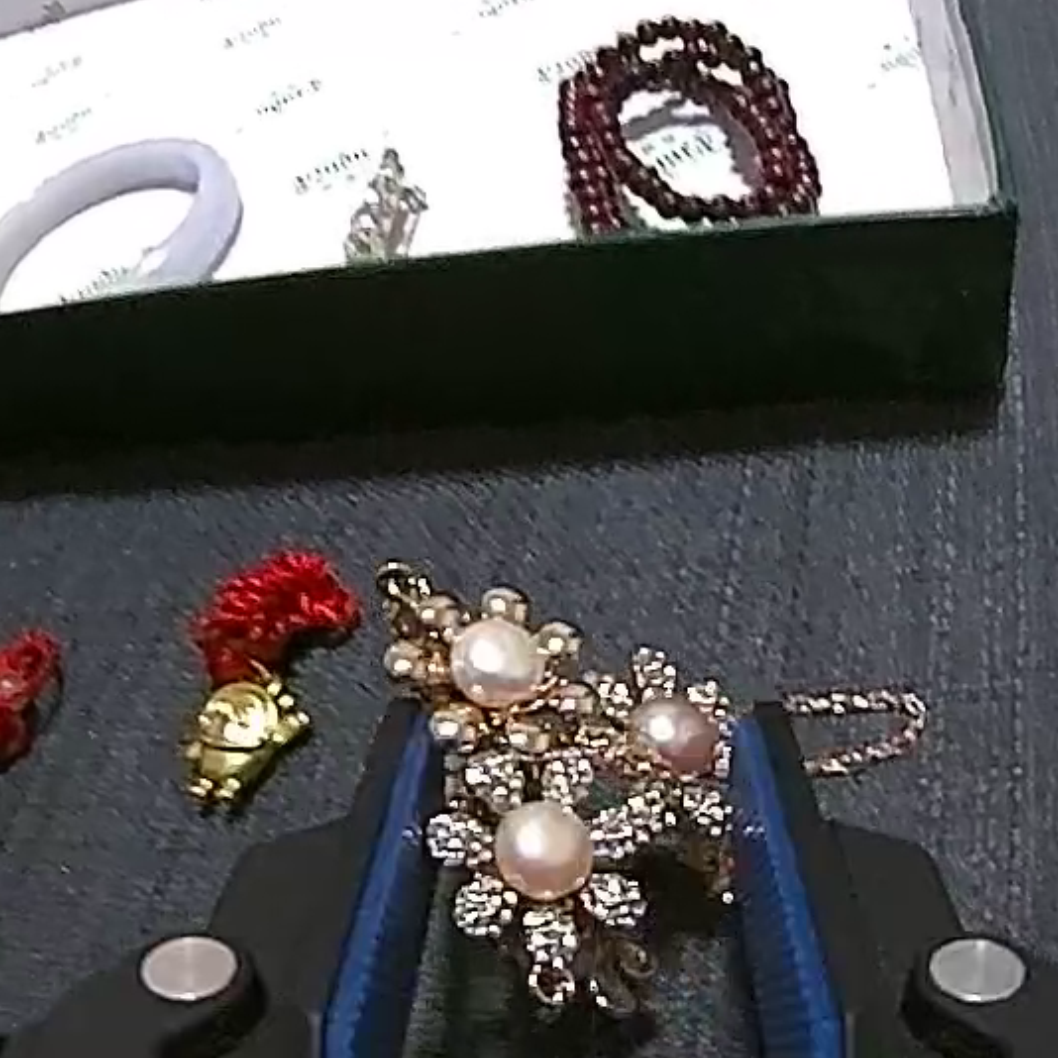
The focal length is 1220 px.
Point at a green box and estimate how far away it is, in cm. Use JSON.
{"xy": [894, 302], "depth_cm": 16.9}
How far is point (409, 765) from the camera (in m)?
0.109
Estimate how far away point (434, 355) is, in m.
0.185
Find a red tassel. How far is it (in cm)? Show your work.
Location: (290, 597)
Edge pixels: (198, 654), (337, 579)
Span in pixels = √((337 - 198)² + (654 - 579)²) = 158 px
True span ≈ 2.3 cm
Depth = focal length × true span / span in pixels = 1220 × 2.3 / 158 = 17.8 cm
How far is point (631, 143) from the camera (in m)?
0.242
